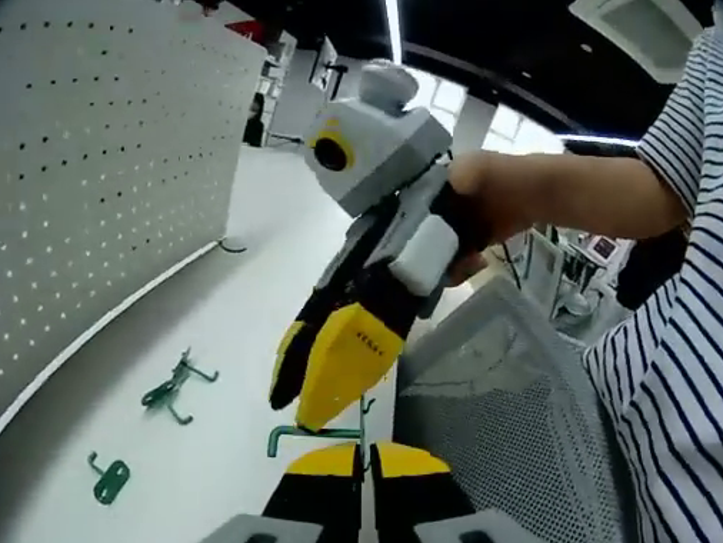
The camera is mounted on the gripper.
what's the real distance the spot at pixel <159, 102> to the spot at pixel <389, 147>
Answer: 29.8 centimetres
what's the real distance the spot at pixel <382, 355> to the spot at pixel <213, 196>
Answer: 46.0 centimetres
what's the real distance the spot at pixel <556, 450> to the spot at pixel <537, 389>
Answer: 6.7 centimetres
What distance is the spot at pixel <213, 196> from the camera at?
Answer: 46.0 centimetres
